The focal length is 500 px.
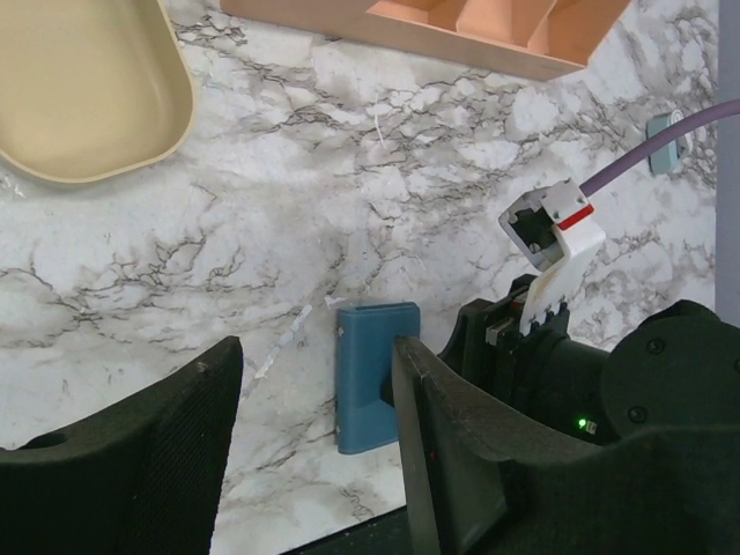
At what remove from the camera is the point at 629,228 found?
0.587m

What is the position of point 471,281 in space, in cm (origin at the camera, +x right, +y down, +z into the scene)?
(8.8, 0.4, 44.4)

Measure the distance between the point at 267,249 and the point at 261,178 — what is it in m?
0.047

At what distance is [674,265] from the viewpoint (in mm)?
651

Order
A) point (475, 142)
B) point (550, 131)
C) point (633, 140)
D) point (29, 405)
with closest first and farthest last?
point (29, 405) < point (475, 142) < point (550, 131) < point (633, 140)

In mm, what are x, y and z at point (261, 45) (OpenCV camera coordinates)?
(-71, -152, 326)

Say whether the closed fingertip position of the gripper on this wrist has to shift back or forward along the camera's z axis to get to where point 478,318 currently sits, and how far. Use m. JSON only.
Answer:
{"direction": "forward", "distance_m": 0.131}

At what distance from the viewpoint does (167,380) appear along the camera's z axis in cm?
10.3

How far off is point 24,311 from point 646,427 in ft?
0.966

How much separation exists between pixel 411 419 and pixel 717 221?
79.1 cm

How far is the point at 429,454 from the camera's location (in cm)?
9.6

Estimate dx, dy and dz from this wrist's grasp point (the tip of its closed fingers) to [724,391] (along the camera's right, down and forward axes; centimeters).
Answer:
(13.8, 1.9, 3.0)

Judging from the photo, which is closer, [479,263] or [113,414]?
[113,414]

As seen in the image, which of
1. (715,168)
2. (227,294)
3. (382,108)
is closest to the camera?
(227,294)

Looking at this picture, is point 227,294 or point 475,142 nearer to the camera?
point 227,294

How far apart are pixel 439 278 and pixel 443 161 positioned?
0.097 m

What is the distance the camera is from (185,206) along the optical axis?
30.1cm

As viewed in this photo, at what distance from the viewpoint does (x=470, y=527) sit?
0.068 m

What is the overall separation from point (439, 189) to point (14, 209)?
299 millimetres

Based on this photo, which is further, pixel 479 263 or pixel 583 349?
pixel 479 263

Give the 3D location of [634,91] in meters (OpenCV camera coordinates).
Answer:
(0.297, -0.210, 0.582)

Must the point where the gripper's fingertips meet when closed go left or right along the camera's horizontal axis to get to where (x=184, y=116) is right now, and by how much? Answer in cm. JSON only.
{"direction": "left", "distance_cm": 8.5}

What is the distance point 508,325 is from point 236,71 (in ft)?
0.751

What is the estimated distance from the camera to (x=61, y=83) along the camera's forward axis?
257 millimetres

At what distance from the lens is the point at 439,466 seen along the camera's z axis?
8.6 cm

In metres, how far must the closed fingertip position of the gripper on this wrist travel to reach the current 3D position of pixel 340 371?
0.215

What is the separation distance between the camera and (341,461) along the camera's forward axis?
1.226 ft
